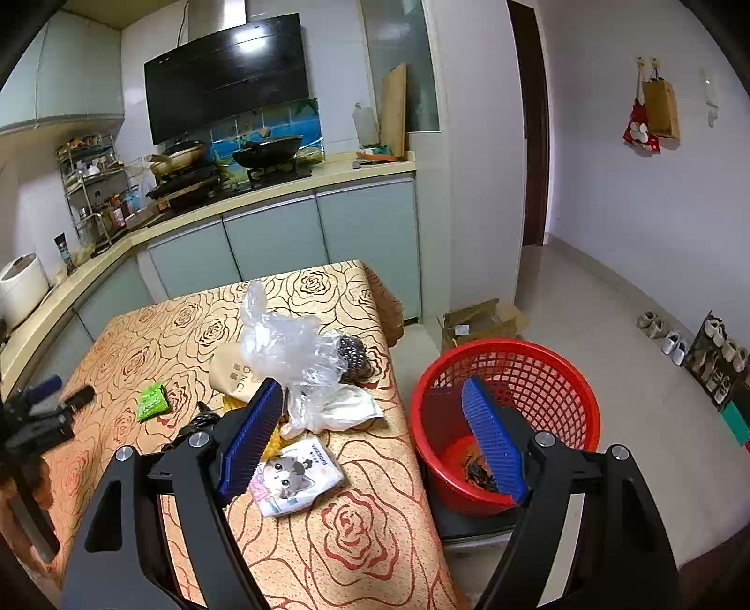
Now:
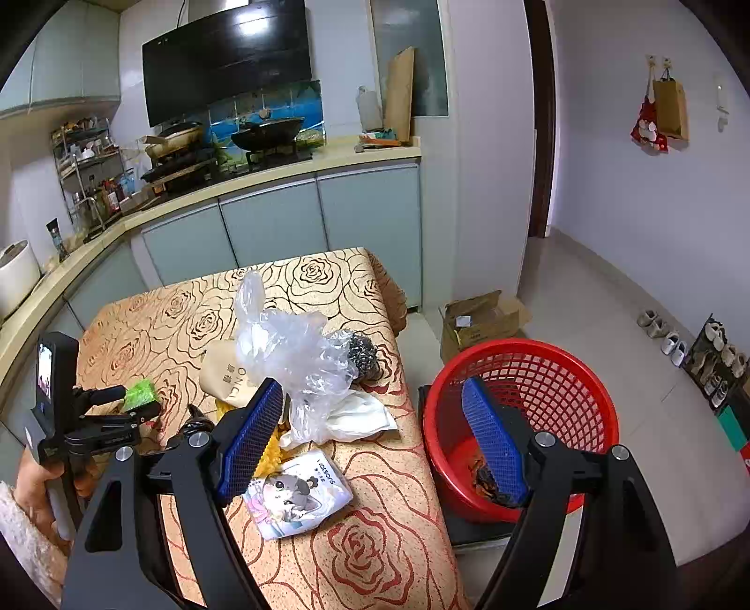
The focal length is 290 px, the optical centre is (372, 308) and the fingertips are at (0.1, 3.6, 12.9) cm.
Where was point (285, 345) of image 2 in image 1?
[284, 341]
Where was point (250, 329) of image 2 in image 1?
[254, 330]
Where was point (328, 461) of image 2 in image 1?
[323, 447]
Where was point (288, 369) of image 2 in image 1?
[287, 364]
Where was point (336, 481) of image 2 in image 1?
[329, 463]
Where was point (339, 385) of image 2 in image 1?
[330, 377]
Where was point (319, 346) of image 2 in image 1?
[314, 343]
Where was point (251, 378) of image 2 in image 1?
[254, 375]
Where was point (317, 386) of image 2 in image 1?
[311, 378]
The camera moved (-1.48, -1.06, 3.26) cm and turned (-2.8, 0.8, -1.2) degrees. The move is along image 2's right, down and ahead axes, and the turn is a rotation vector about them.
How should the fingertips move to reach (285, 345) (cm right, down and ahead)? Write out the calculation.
In image 1: (284, 341)
Lens distortion: small
Corrected for the turn = (284, 341) rotated by (2.8, -0.8, 1.2) degrees = (279, 325)
Disparity in y = 325 - 345 = -20 px
Pixels from centre = 325 - 308 = 17 px
Depth = (focal length * move down - pixels from centre * move ahead) / disparity = (290 * (-1.06) - 17 * 3.26) / (-20) = (-307.4 - 55.42) / (-20) = -362.82 / (-20) = 18.1 cm
Right of the camera ~ -5.6 cm
Down from the camera ~ 2.4 cm
Offset = (right, down, depth) - fingertips = (-5.6, 2.4, 18.1) - (0.1, 3.6, 12.9) = (-5.7, -1.2, 5.2) cm
Would closing now pinch that exact spot? no
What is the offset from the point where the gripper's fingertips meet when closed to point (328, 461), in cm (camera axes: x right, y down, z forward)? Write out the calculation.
In image 1: (323, 447)
Lens distortion: too large to triangulate
Depth ~ 19.2 cm
Right of the camera ~ -3.3 cm
Down from the camera ~ 11.4 cm
Offset = (right, down, depth) - fingertips = (-3.3, 11.4, 19.2) - (0.1, 3.6, 12.9) = (-3.4, 7.8, 6.3) cm
Would closing now pinch that exact spot? no
